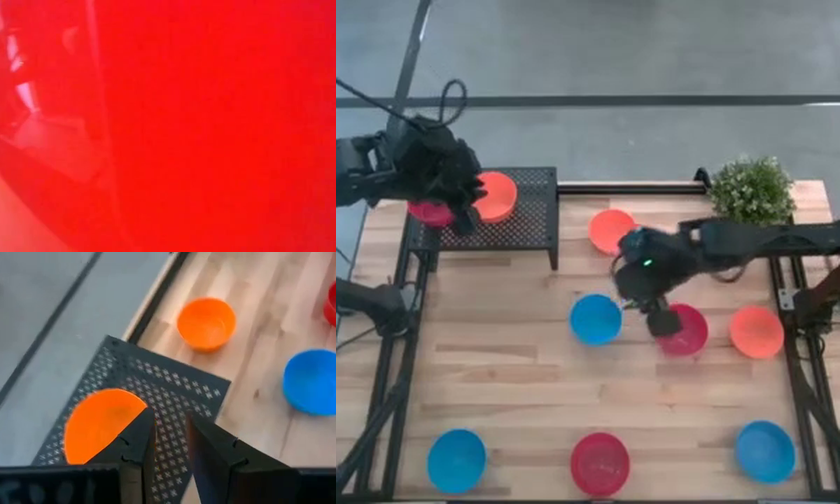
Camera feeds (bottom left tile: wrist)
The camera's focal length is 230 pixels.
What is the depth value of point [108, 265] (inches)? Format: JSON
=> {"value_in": 70.4}
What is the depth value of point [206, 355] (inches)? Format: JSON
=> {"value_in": 19.4}
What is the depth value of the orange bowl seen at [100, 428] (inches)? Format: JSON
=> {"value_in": 11.6}
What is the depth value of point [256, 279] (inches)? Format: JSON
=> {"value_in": 21.4}
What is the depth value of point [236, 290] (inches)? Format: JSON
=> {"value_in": 21.3}
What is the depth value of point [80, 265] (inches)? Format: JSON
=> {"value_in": 72.2}
